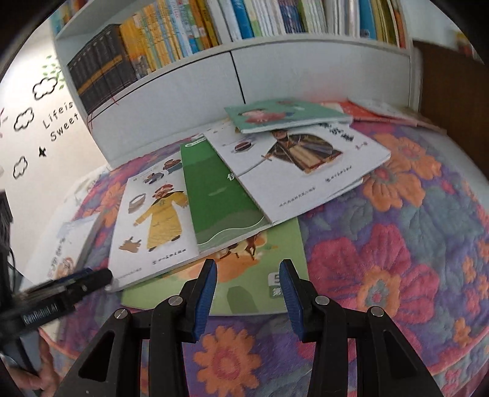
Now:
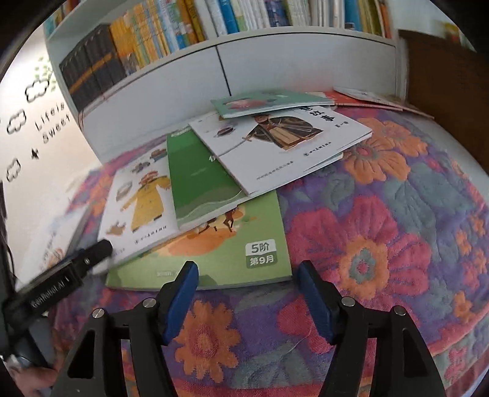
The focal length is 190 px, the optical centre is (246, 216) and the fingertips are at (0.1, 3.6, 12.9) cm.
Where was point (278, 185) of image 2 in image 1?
[300, 213]
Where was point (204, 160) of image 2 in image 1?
[222, 178]
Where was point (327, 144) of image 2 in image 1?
[348, 169]
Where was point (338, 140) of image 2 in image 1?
[358, 164]
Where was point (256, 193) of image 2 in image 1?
[278, 221]
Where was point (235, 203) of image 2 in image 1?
[257, 230]
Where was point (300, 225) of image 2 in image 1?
[321, 255]
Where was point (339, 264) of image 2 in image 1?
[358, 294]
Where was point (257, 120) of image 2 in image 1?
[275, 136]
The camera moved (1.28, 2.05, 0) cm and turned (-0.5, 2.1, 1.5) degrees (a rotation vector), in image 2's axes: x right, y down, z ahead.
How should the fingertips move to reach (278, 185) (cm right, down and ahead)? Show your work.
In image 1: (300, 213)
Lens distortion: small
With the camera's turn undone = (300, 213) rotated by (0.5, -2.1, -1.5) degrees = (292, 210)
Shift in y = 210 - 185 = 25 px
Pixels from centre = 210 - 216 = -6 px
Depth = (focal length * move down - pixels from centre * move ahead) / shift = (190 * 2.05 - (-6) * 0) / 25 = (389.5 - 0) / 25 = 389.5 / 25 = 15.6 cm
Right of the camera = (x - centre x) * depth / focal length = (278 - 246) * 15.6 / 190 = 2.6 cm
Down from the camera = (y - centre y) * depth / focal length = (185 - 216) * 15.6 / 190 = -2.5 cm
From the fingertips = (right, down, depth) - fingertips = (2.6, -2.5, 15.6) - (0.1, 3.6, 12.9) = (2.5, -6.1, 2.7) cm
Would closing now pinch that exact spot? no
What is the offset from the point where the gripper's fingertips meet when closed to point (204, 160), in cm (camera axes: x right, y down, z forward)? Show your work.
In image 1: (222, 178)
Lens distortion: too large to triangulate
Depth ≈ 20.9 cm
Right of the camera ≈ -4.8 cm
Down from the camera ≈ -6.5 cm
From the fingertips = (right, down, depth) - fingertips = (-4.8, -6.5, 20.9) - (0.1, 3.6, 12.9) = (-4.9, -10.1, 8.0) cm
Would closing now pinch that exact spot? no
